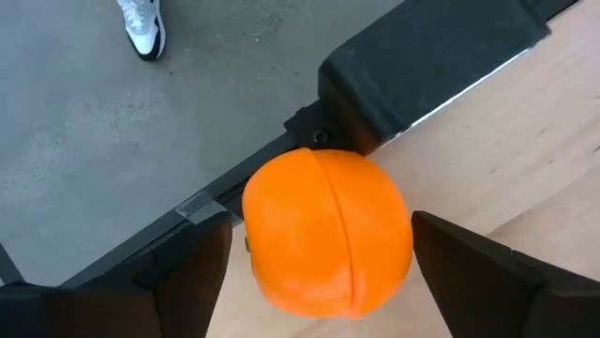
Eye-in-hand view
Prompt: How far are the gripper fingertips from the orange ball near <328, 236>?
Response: Around 1.3 in.

